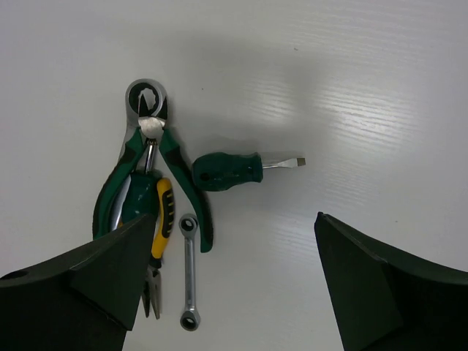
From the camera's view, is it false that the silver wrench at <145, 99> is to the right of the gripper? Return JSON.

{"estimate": "yes"}

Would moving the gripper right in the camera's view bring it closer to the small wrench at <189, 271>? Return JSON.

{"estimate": "no"}

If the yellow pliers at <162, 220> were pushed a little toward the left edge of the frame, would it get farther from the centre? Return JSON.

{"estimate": "yes"}

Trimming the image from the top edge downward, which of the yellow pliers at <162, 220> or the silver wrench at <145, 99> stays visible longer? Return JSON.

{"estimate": "the yellow pliers"}

